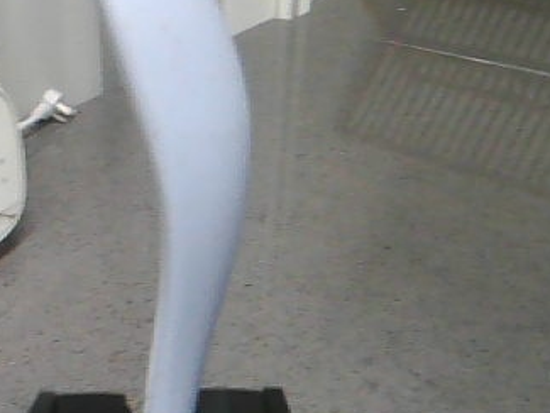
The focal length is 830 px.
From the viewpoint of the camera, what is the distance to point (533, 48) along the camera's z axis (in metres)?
1.137

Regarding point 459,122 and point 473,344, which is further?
point 459,122

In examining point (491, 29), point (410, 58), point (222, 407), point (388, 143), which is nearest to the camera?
point (222, 407)

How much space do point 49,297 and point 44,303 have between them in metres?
0.010

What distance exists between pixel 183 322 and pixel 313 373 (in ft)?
1.594

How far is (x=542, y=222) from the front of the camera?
2.520ft

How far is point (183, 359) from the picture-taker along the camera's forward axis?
0.328 ft

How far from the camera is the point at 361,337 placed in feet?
1.999

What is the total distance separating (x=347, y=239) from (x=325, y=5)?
2.121ft

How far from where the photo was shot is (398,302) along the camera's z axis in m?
0.651

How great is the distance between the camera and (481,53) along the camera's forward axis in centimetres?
111.8

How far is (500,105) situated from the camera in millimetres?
982

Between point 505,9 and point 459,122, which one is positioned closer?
point 459,122

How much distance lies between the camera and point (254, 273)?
67.2 cm

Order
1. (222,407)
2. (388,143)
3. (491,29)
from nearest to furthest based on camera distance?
1. (222,407)
2. (388,143)
3. (491,29)

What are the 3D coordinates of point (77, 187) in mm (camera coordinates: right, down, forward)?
(-186, -19, 778)

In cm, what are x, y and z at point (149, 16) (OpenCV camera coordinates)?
(-1.4, -2.1, 9.2)

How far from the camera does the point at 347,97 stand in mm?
993

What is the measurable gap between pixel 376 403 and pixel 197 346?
47.1cm

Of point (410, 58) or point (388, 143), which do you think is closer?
point (388, 143)

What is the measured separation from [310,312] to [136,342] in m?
0.134

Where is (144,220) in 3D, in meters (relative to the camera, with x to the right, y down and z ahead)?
(-0.114, 0.013, 0.731)

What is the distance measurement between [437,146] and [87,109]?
380 millimetres
